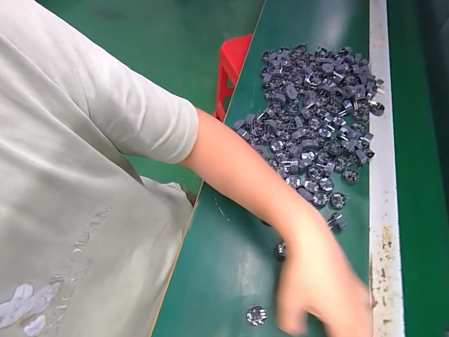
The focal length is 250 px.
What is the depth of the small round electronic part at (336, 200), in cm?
43.2
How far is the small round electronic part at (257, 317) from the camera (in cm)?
35.2
